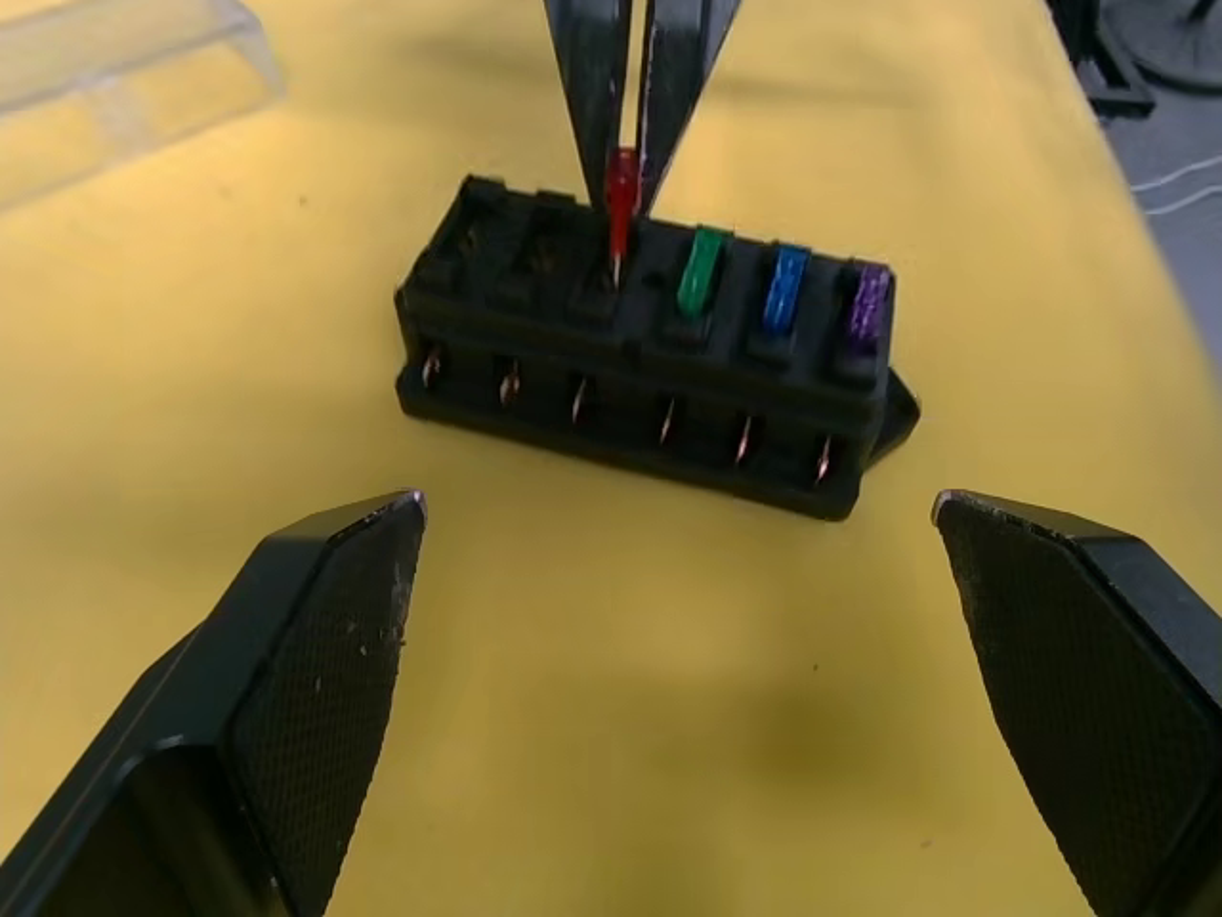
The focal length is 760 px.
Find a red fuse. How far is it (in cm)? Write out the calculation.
Pixel: (621, 170)
Edges: (622, 148), (622, 260)
Size in pixels = 260 - 148 = 112 px
Real size ≈ 2.1 cm
Distance from the camera = focal length · real size / size in pixels = 760 · 2.1 / 112 = 14.2 cm
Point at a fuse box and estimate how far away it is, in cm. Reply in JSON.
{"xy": [728, 367], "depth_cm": 13.6}
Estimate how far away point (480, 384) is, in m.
0.16
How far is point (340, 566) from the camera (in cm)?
7.4
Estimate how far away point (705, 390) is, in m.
0.14
